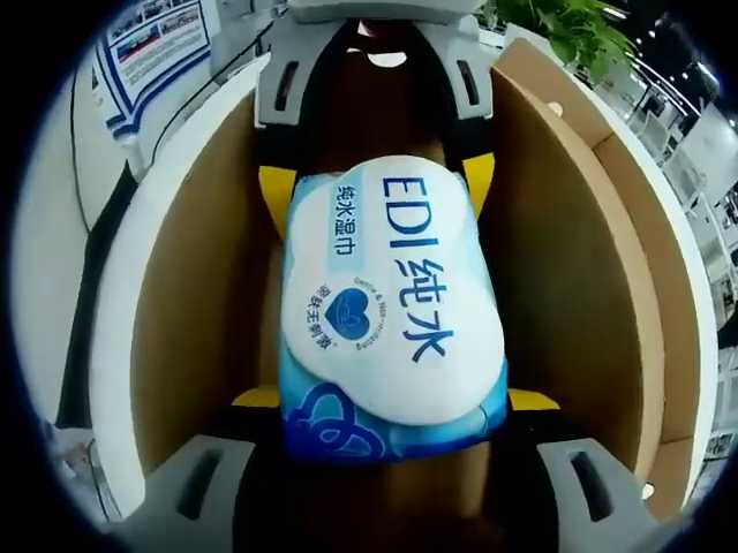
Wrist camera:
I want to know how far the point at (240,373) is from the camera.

around 4.1 in

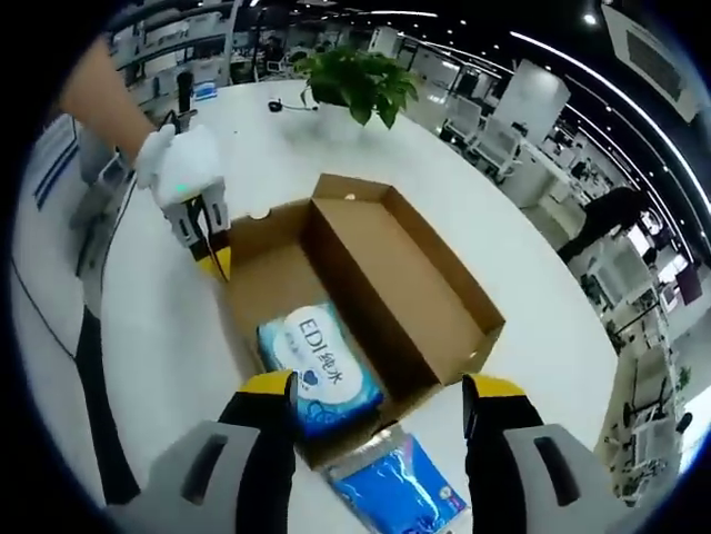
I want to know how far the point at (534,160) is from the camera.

around 82.9 in

